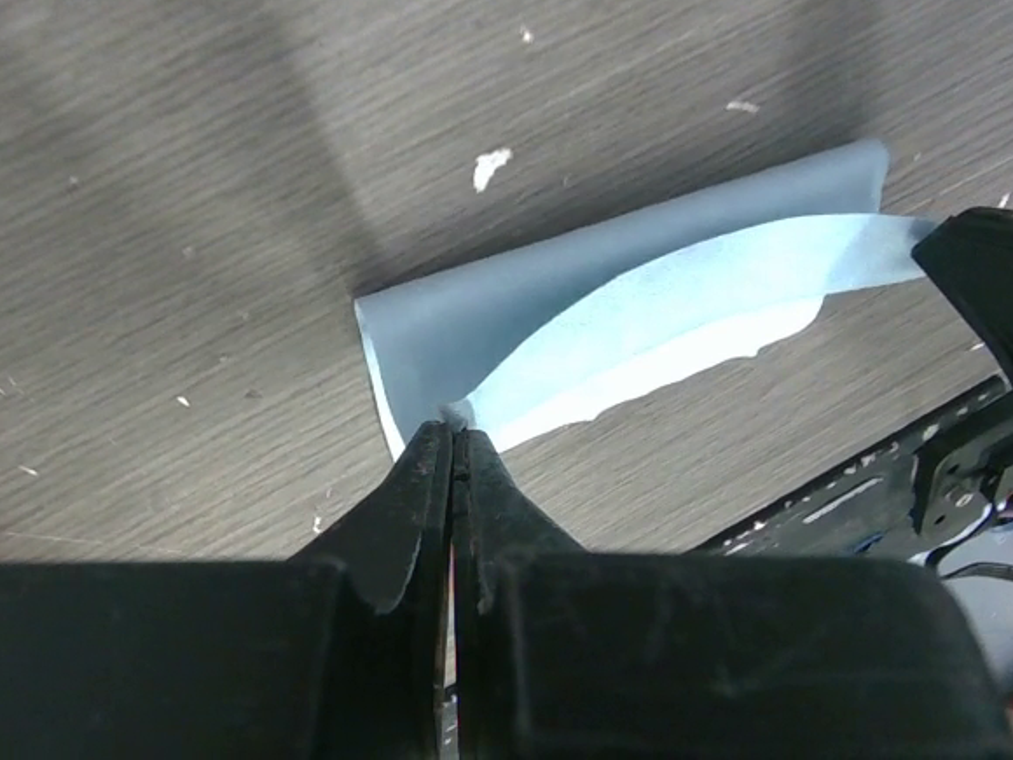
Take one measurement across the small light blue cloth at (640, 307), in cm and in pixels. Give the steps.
Real size ~ 13.2 cm
Opposite edges: (374, 391), (919, 220)
Apparent size = sqrt((919 - 374)**2 + (391 - 220)**2) = 571 px
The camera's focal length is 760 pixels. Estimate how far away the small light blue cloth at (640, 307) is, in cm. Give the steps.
Depth = focal length * real size / apparent size = 760 * 13.2 / 571 = 17.6 cm
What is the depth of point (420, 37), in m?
0.139
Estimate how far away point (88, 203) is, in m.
0.133
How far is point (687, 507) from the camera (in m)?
0.272
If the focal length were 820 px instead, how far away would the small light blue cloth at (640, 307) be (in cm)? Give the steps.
Depth = focal length * real size / apparent size = 820 * 13.2 / 571 = 19.0 cm
